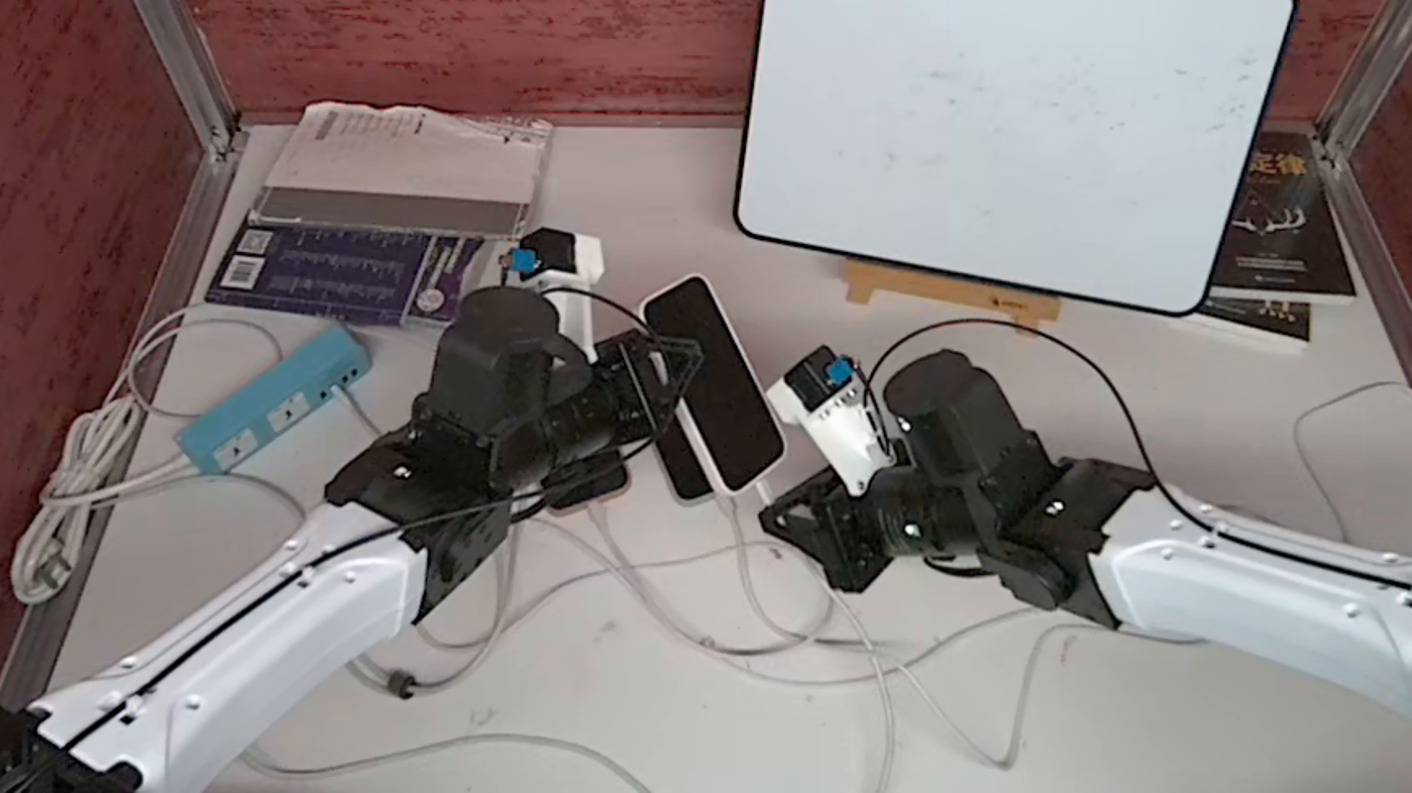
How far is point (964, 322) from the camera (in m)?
0.781
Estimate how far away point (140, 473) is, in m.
0.960
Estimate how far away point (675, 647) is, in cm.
88.1
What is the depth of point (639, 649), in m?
0.890
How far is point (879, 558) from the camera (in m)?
0.768
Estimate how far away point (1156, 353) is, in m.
1.039
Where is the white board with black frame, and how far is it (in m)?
(1087, 125), 0.969 m
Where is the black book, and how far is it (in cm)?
(1279, 259), 109.1 cm
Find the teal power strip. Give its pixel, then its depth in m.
(216, 441), 0.951 m
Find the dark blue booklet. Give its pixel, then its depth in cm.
(389, 273), 106.9 cm
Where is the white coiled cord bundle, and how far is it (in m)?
(36, 566), 0.916 m
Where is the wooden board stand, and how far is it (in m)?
(1029, 311), 1.032 m
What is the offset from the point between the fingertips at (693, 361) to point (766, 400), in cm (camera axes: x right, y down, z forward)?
5.0, 2.3, -3.0
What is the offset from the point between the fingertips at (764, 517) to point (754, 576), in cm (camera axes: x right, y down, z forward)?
-0.5, 6.6, 8.1
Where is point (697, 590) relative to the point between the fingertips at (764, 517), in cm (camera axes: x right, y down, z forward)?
-4.9, 7.5, 7.4
